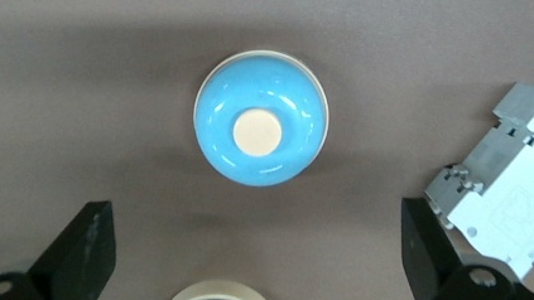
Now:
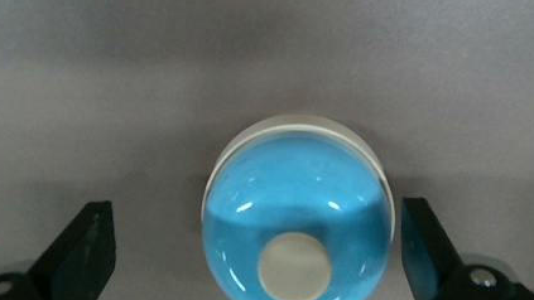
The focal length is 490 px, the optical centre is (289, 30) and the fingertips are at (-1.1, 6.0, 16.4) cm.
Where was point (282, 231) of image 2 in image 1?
[248, 108]
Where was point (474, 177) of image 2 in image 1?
[385, 92]
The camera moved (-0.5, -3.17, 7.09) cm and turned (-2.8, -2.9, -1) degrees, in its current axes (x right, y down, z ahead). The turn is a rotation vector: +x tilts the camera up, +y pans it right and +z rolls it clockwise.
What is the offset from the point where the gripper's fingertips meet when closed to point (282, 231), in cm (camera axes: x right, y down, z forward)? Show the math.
Match in image 1: (248, 108)
Lens distortion: small
With the camera's turn undone = (248, 108) rotated by (2.8, 2.9, 1) degrees = (272, 83)
Disparity in y = 83 - 231 = -148 px
Pixels from centre = 83 - 30 = 53 px
Depth = (focal length · move down - pixels from centre · move ahead) / disparity = (490 · (-3.17) - 53 · 7.09) / (-148) = (-1553.3 - 375.77) / (-148) = -1929.07 / (-148) = 13.0 cm
Right of the camera = (x - centre x) · depth / focal length = (282 - 289) · 13.0 / 490 = -0.2 cm
Down from the camera = (y - centre y) · depth / focal length = (231 - 30) · 13.0 / 490 = 5.3 cm
From the fingertips = (right, down, depth) - fingertips = (-0.2, 5.3, 13.0) - (-1.1, 6.0, 16.4) = (0.9, -0.7, -3.4) cm
Between the fingers? maybe
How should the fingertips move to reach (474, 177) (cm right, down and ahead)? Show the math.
Match in image 1: (385, 92)
Lens distortion: small
With the camera's turn undone = (385, 92) rotated by (2.8, 2.9, 1) degrees = (410, 70)
Disparity in y = 70 - 177 = -107 px
Pixels from centre = 70 - 30 = 40 px
Depth = (focal length · move down - pixels from centre · move ahead) / disparity = (490 · (-3.17) - 40 · 7.09) / (-107) = (-1553.3 - 283.6) / (-107) = -1836.9 / (-107) = 17.2 cm
Right of the camera = (x - centre x) · depth / focal length = (474 - 289) · 17.2 / 490 = 6.5 cm
Down from the camera = (y - centre y) · depth / focal length = (177 - 30) · 17.2 / 490 = 5.2 cm
From the fingertips = (right, down, depth) - fingertips = (6.5, 5.2, 17.2) - (-1.1, 6.0, 16.4) = (7.6, -0.8, 0.8) cm
Between the fingers? no
